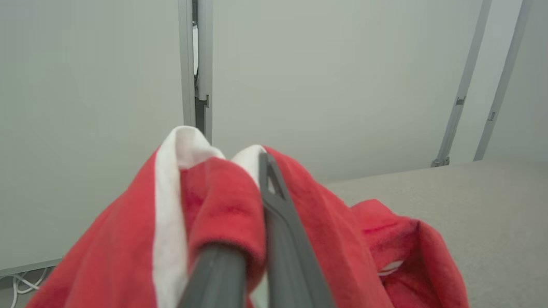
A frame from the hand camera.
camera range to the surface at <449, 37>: 95.3 cm.
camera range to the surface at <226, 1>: 58.4 cm.
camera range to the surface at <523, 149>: 93.8 cm.
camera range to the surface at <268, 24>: 64.8 cm.
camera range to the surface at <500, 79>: 99.1 cm.
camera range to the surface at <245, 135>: 74.1 cm.
